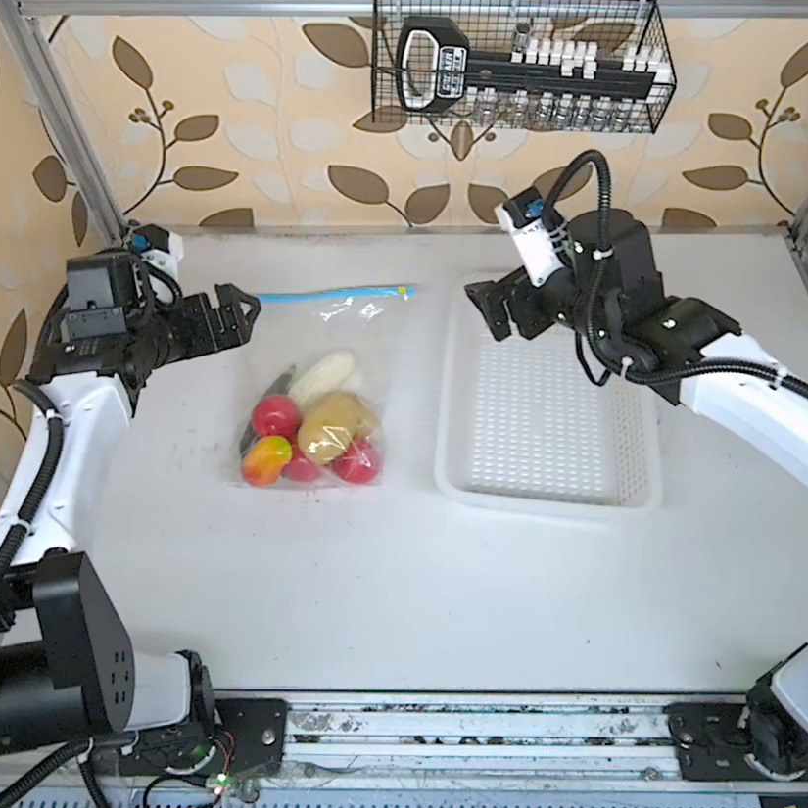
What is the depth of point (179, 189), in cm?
120.5
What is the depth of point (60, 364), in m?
0.59
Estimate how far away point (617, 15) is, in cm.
92.9
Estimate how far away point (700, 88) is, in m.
1.05
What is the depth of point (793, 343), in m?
1.09
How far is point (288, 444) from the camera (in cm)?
88.8
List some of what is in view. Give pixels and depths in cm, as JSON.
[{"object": "black white tool in basket", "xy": [437, 68], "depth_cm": 84.9}]
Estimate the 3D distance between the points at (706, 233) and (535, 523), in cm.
61.7
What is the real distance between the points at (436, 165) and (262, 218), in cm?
32.5
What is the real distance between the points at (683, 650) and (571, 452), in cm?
26.2
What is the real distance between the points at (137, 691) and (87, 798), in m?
0.27
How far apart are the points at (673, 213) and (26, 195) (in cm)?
101.3
